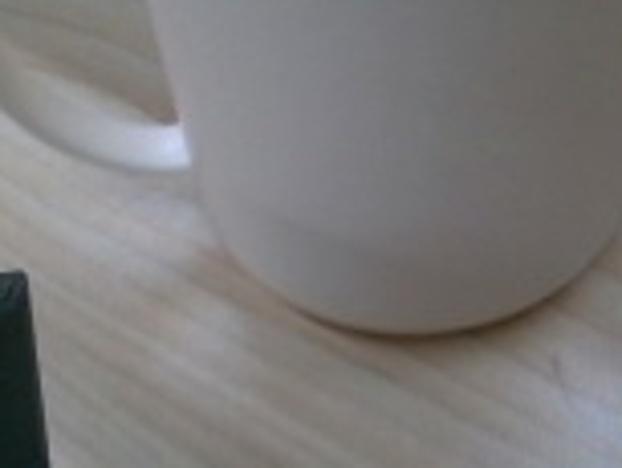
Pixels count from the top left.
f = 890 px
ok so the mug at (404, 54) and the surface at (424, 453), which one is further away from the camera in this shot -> The surface at (424, 453)
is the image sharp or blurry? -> it's fairly blurry, with soft edges and not much fine detail.
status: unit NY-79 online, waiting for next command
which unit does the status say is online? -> unit NY-79
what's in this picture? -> a plain white mug sits on a light wood-grain surface, with part of something dark at the left edge.
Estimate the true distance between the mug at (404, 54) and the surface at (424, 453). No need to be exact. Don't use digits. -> Three inches
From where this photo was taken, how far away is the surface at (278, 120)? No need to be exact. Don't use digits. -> Five inches
